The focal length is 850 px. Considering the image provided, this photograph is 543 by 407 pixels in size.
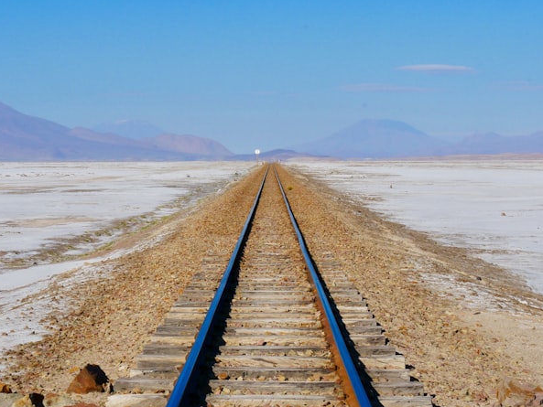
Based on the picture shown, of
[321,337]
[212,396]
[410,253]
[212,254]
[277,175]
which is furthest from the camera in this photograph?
[277,175]

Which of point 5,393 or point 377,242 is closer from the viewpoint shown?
point 5,393

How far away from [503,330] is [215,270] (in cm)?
477

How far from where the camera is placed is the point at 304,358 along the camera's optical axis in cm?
798

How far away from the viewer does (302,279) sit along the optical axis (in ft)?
42.1

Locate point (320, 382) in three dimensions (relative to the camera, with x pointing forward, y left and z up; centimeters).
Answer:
(711, -40, -149)

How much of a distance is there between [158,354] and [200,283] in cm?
413

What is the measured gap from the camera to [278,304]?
1089 centimetres

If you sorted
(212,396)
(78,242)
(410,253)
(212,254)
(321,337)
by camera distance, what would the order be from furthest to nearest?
(78,242), (410,253), (212,254), (321,337), (212,396)

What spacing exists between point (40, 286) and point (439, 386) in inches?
366

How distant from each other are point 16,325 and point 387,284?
228 inches

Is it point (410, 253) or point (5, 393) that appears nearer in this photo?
point (5, 393)

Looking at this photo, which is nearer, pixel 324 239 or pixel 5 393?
pixel 5 393

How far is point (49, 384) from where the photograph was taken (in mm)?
8032

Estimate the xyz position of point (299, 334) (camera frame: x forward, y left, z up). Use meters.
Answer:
(9.05, -0.30, -1.39)

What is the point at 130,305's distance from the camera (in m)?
11.9

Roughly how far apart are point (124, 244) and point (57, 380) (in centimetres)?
1476

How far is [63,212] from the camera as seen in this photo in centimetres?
3426

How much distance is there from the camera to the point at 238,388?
7022mm

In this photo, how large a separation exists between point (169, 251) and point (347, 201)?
21997 mm

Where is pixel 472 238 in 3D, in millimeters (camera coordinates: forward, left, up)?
(24158, -5589, -972)

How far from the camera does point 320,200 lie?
1412 inches

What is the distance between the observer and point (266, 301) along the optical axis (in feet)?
36.1
